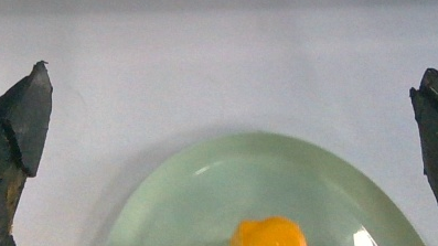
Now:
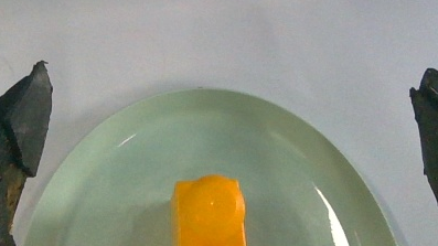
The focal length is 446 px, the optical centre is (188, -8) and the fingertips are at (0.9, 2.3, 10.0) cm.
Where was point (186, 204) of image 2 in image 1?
[251, 243]
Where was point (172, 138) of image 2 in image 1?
[232, 179]
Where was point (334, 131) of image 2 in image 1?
[385, 180]
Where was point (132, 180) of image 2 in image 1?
[195, 217]
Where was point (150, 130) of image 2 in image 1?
[211, 171]
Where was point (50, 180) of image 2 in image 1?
[118, 214]
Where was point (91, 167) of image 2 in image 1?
[155, 202]
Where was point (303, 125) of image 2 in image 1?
[356, 172]
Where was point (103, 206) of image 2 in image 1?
[167, 241]
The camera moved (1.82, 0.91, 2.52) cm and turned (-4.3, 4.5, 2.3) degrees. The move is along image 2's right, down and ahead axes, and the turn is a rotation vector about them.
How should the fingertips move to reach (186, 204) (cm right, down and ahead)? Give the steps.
Same point in image 1: (251, 243)
Lens distortion: small
With the camera's turn undone = (251, 243) rotated by (4.3, -4.5, -2.3) degrees = (223, 197)
Shift in x = 223 - 186 = 37 px
Pixels from centre = 223 - 188 = 35 px
Depth = (focal length * move right - pixels from centre * move ahead) / shift = (446 * 1.82 - 35 * 2.52) / 37 = (811.72 - 88.2) / 37 = 723.52 / 37 = 19.6 cm
Right of the camera = (x - centre x) * depth / focal length = (186 - 188) * 19.6 / 446 = -0.1 cm
Down from the camera = (y - centre y) * depth / focal length = (204 - (-8)) * 19.6 / 446 = 9.3 cm
Offset = (right, down, depth) - fingertips = (-0.1, 9.3, 19.6) - (0.9, 2.3, 10.0) = (-1.0, 7.0, 9.6) cm
Would the fingertips close on that exact spot? no
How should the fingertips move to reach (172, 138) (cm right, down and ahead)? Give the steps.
Same point in image 1: (232, 179)
Lens distortion: small
With the camera's turn undone = (232, 179) rotated by (4.3, -4.5, -2.3) degrees = (203, 139)
Shift in x = 203 - 172 = 31 px
Pixels from centre = 203 - 188 = 15 px
Depth = (focal length * move right - pixels from centre * move ahead) / shift = (446 * 1.82 - 15 * 2.52) / 31 = (811.72 - 37.8) / 31 = 773.92 / 31 = 25.0 cm
Right of the camera = (x - centre x) * depth / focal length = (172 - 188) * 25.0 / 446 = -0.9 cm
Down from the camera = (y - centre y) * depth / focal length = (138 - (-8)) * 25.0 / 446 = 8.2 cm
Offset = (right, down, depth) - fingertips = (-0.9, 8.2, 25.0) - (0.9, 2.3, 10.0) = (-1.8, 5.9, 15.0) cm
Would the fingertips close on that exact spot? no
